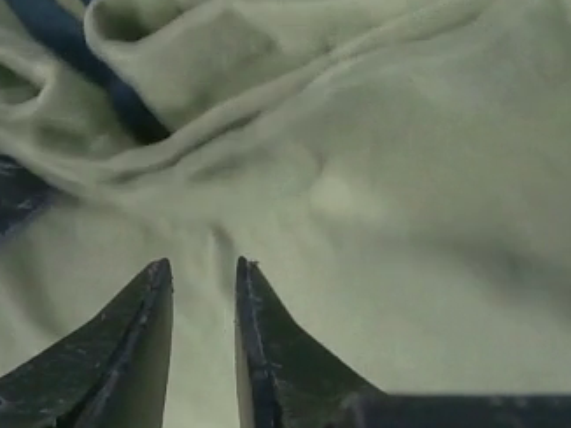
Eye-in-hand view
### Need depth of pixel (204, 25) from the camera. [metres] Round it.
The estimated depth of pixel (204, 25) from the camera is 0.16 m.

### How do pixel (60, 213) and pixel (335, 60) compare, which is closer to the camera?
For pixel (60, 213) versus pixel (335, 60), closer to the camera is pixel (335, 60).

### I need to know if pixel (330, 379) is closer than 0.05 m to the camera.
No.

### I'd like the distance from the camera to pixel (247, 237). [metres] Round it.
Pixel (247, 237) is at a depth of 0.21 m.

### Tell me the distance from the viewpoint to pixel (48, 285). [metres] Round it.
Measured from the camera, pixel (48, 285) is 0.25 m away.

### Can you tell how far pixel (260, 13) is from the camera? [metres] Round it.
By my estimate, pixel (260, 13) is 0.16 m from the camera.

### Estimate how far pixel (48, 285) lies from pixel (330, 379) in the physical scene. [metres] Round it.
Pixel (48, 285) lies at a distance from pixel (330, 379) of about 0.19 m.

